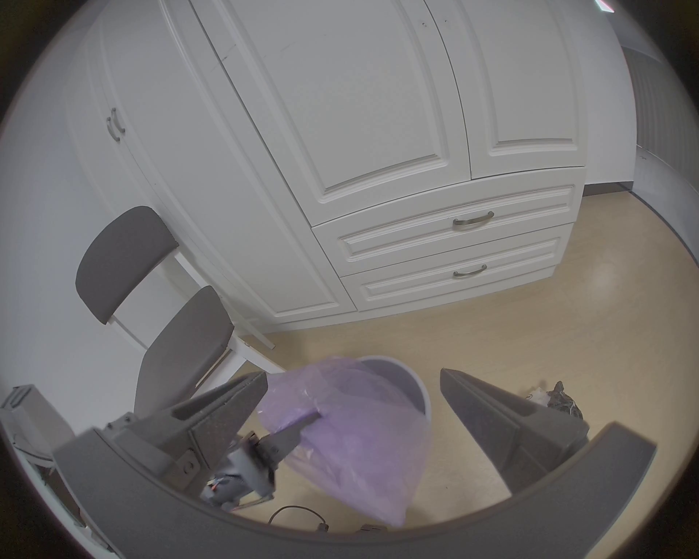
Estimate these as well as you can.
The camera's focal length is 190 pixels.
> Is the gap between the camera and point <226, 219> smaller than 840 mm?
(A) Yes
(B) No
(A) Yes
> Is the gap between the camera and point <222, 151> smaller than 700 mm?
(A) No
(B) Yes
(B) Yes
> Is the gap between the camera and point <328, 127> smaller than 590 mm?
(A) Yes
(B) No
(A) Yes
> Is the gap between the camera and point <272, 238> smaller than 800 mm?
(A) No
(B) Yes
(B) Yes
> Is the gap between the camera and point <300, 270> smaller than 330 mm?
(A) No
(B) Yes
(A) No
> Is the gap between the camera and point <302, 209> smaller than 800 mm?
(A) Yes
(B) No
(A) Yes
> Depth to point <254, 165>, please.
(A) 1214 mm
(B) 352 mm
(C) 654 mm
(B) 352 mm
